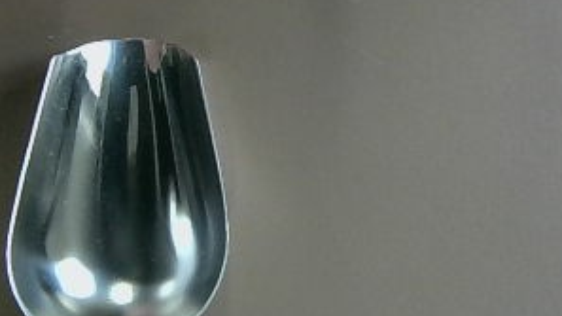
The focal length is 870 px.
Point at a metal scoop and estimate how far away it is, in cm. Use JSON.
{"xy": [118, 218], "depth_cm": 40.1}
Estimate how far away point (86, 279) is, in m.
0.40
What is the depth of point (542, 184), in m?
0.43
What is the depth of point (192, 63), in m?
0.41
